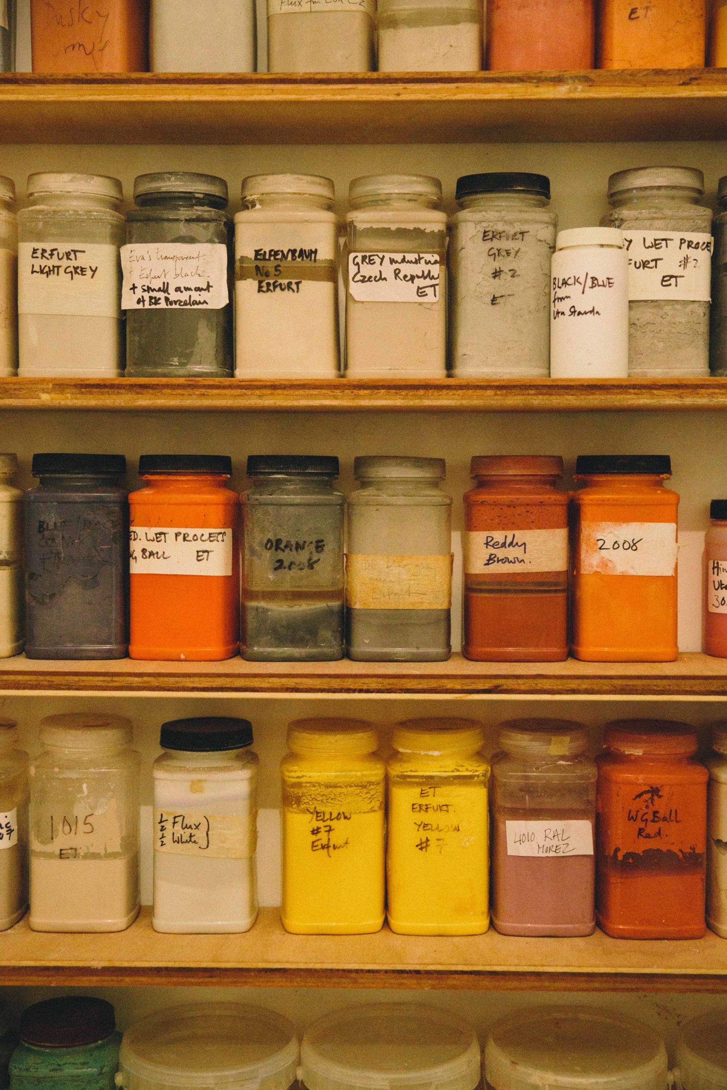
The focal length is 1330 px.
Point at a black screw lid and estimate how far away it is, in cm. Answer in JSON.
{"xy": [504, 183], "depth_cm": 93.4}
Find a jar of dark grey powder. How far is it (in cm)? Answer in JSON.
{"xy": [664, 267], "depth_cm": 94.2}
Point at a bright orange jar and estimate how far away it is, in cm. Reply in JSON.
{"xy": [651, 831], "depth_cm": 95.6}
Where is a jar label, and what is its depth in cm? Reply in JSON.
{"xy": [174, 276], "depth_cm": 93.7}
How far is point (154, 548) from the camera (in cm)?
95.7
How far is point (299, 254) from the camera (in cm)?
93.9
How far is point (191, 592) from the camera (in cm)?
95.8
